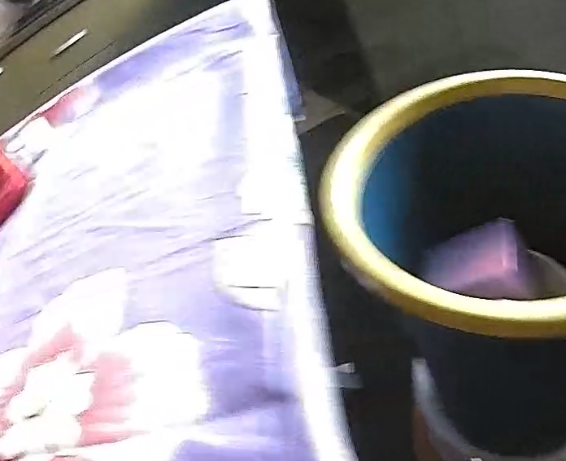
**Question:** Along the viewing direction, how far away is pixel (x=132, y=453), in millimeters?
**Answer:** Approximately 172 millimeters.

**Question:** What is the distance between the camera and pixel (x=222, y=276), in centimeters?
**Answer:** Approximately 22.2 centimeters.

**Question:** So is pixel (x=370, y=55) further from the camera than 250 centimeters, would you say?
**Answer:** No.

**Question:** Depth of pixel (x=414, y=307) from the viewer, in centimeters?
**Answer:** About 21.6 centimeters.

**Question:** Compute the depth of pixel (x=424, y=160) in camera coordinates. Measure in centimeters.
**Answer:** Looks like 36.6 centimeters.

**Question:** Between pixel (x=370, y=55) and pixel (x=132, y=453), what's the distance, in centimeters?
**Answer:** My estimate is 120.0 centimeters.

